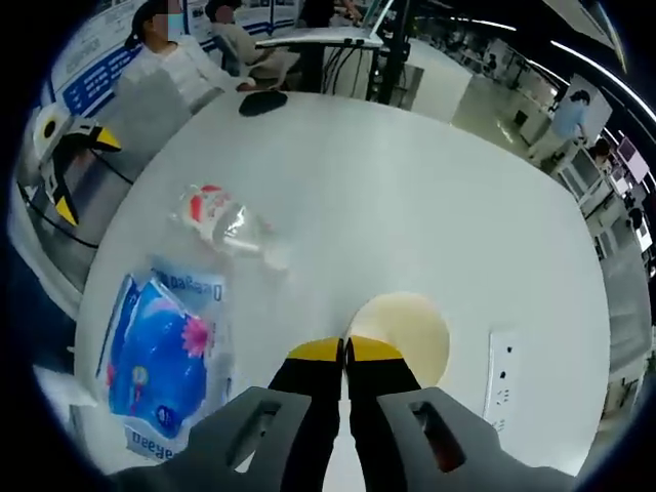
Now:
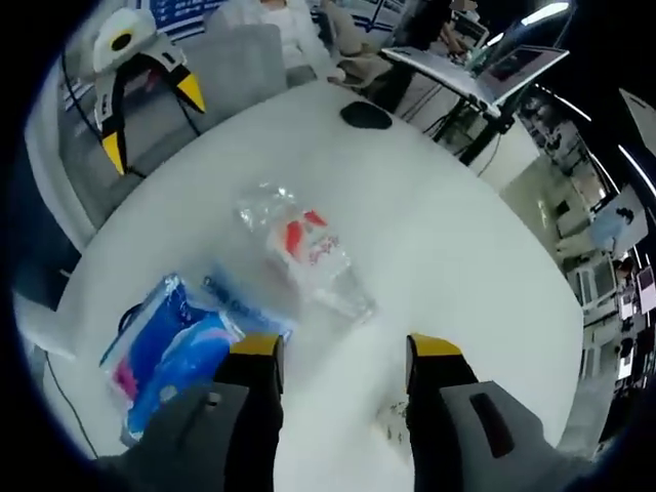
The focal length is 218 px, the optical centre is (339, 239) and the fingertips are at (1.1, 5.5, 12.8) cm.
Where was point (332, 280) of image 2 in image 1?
[238, 228]
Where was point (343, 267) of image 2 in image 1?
[247, 216]
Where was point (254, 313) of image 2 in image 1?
[187, 281]
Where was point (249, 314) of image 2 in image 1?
[185, 284]
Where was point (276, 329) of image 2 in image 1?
[209, 290]
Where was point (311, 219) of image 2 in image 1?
[207, 190]
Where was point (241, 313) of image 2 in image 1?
[180, 286]
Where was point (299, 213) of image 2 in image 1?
[198, 190]
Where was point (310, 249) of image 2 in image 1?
[207, 209]
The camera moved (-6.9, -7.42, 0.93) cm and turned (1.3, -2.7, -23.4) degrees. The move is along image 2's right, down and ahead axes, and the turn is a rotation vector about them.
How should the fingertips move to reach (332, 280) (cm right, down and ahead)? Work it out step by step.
Match in image 1: (238, 228)
Lens distortion: too large to triangulate
Depth by eye ~ 16.6 cm
Right of the camera = (x - centre x) * depth / focal length = (332 - 339) * 16.6 / 218 = -0.5 cm
Down from the camera = (y - centre y) * depth / focal length = (280 - 239) * 16.6 / 218 = 3.1 cm
From the fingertips = (right, down, depth) - fingertips = (-0.5, 3.1, 16.6) - (1.1, 5.5, 12.8) = (-1.6, -2.4, 3.8) cm
Between the fingers? no
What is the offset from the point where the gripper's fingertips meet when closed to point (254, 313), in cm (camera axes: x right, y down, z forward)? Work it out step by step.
Match in image 1: (187, 281)
Lens distortion: too large to triangulate
Depth by eye ~ 15.8 cm
Right of the camera ~ -6.8 cm
Down from the camera ~ 5.9 cm
From the fingertips = (right, down, depth) - fingertips = (-6.8, 5.9, 15.8) - (1.1, 5.5, 12.8) = (-7.9, 0.4, 3.0) cm
Between the fingers? no
